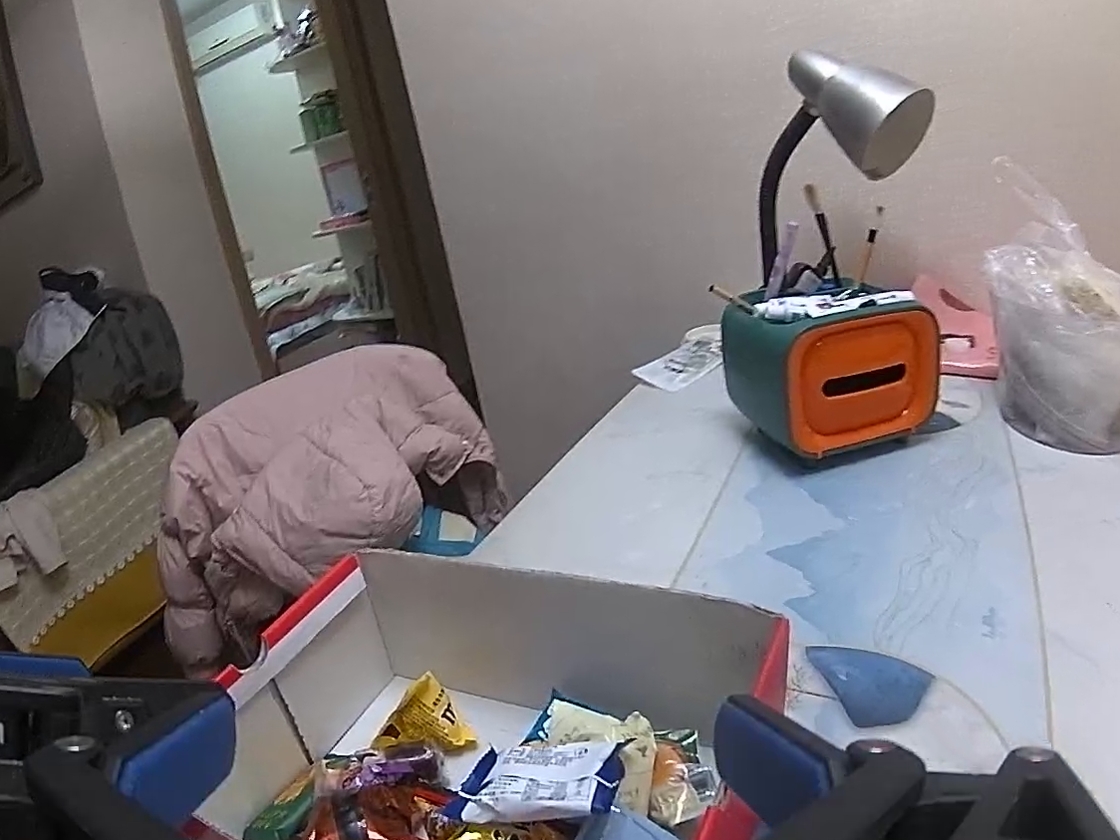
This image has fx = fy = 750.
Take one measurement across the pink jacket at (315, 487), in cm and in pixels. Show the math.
Real size: about 58.4 cm
Edges: (160, 572), (469, 404)
Apparent size = sqrt((469 - 160)^2 + (572 - 404)^2) = 352 px
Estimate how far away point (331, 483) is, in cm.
106.4
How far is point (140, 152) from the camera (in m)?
1.741
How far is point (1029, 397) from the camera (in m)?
0.603
